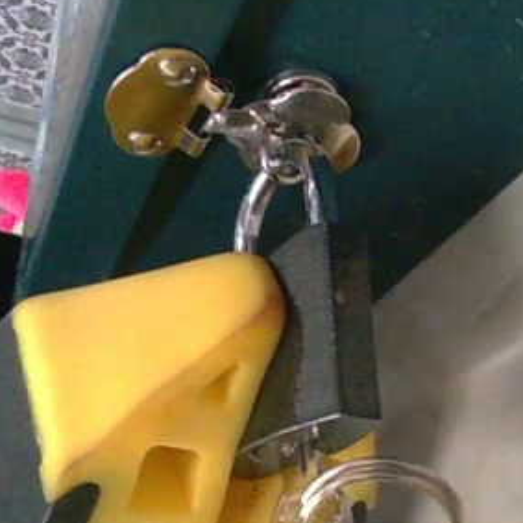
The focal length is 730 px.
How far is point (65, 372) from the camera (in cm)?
9.4
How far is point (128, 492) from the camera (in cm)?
9.3
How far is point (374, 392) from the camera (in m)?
0.09
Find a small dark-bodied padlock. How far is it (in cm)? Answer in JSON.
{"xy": [318, 403], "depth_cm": 9.3}
